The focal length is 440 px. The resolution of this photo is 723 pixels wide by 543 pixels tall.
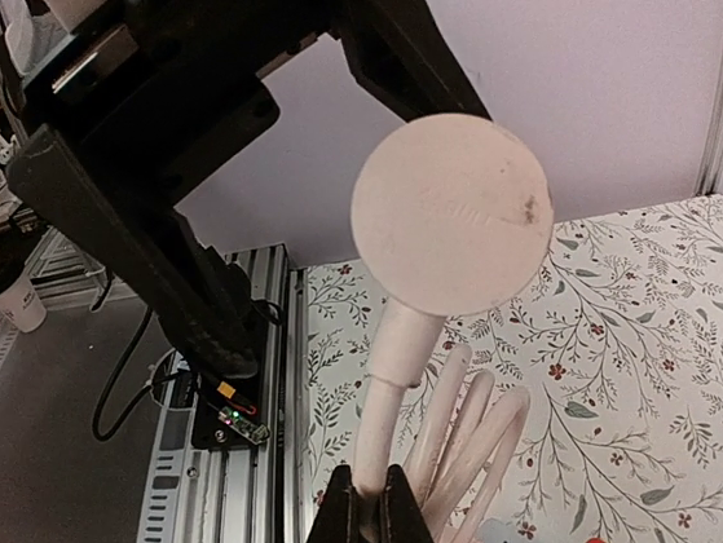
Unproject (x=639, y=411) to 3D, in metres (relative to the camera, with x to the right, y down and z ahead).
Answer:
(0.261, 0.134, 0.345)

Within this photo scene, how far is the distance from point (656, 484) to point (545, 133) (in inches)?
17.86

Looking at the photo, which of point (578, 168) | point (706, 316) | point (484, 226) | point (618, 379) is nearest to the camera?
point (484, 226)

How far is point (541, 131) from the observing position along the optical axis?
0.546m

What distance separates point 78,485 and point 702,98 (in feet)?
3.239

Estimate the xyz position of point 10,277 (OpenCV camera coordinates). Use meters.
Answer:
(-0.519, 0.014, 0.511)

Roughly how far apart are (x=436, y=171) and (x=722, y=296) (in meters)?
0.554

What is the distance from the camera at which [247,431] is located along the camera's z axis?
0.386 meters

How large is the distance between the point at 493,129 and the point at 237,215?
1.848ft

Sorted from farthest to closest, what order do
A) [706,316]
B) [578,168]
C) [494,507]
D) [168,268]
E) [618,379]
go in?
[578,168] > [706,316] > [618,379] > [494,507] > [168,268]

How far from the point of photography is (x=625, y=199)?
0.626 meters

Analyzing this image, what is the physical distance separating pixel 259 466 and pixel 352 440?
9.0cm

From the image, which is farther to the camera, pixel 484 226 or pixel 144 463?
pixel 144 463

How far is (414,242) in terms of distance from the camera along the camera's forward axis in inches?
2.85

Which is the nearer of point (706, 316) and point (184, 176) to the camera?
point (184, 176)

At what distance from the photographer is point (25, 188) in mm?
84

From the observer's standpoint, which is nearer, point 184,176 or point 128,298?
point 184,176

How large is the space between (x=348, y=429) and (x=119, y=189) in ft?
1.125

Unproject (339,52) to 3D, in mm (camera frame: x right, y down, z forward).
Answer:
(-26, -253, 466)

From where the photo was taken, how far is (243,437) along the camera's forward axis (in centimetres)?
38.7

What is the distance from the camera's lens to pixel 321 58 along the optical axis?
0.471m

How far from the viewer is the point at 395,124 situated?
1.737 feet

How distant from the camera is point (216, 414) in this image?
40.1 centimetres
